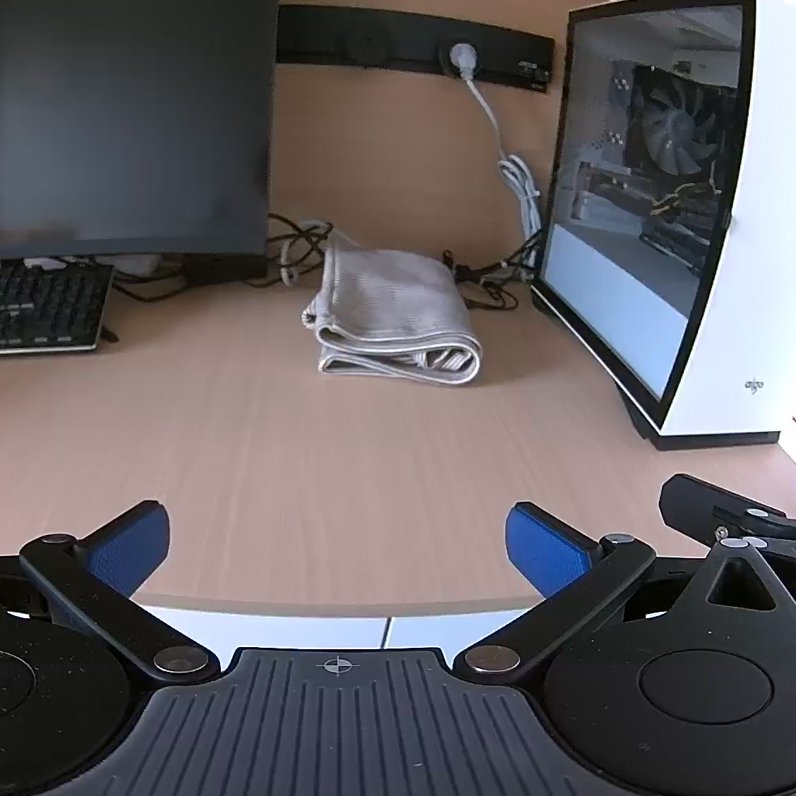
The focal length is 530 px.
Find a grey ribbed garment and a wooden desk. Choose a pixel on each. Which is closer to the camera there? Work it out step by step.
Grey ribbed garment: at (394, 315), depth ≈ 51.6 cm
Wooden desk: at (264, 463), depth ≈ 39.4 cm
Compare the depths: 39.4 < 51.6
Closer: wooden desk
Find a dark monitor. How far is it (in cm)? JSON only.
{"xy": [38, 125], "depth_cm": 45.9}
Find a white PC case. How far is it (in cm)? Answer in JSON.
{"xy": [708, 209], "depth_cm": 32.9}
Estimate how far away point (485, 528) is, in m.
0.347
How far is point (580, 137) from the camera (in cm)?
54.1
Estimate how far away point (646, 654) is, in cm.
5.6
